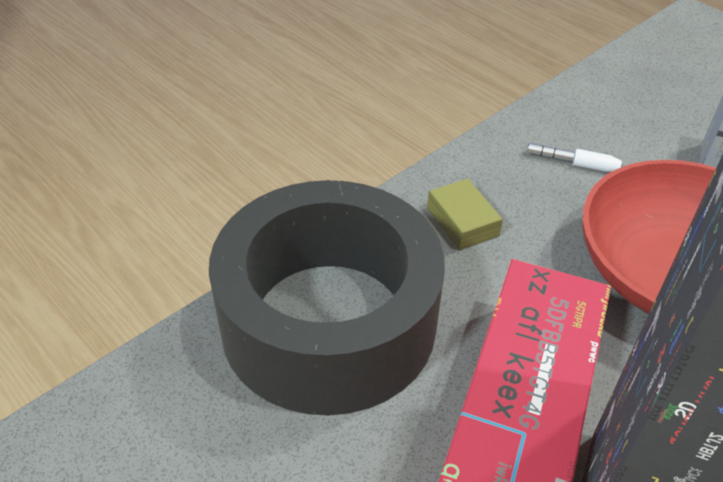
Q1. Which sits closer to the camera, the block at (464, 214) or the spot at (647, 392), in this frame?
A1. spot at (647, 392)

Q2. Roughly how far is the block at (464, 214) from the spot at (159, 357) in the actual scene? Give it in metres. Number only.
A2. 0.181

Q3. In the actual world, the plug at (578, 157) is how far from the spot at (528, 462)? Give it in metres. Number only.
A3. 0.235

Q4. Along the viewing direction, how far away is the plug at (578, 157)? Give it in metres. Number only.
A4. 0.469

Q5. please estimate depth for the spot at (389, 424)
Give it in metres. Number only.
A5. 0.347

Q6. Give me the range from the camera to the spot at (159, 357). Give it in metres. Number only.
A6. 0.371

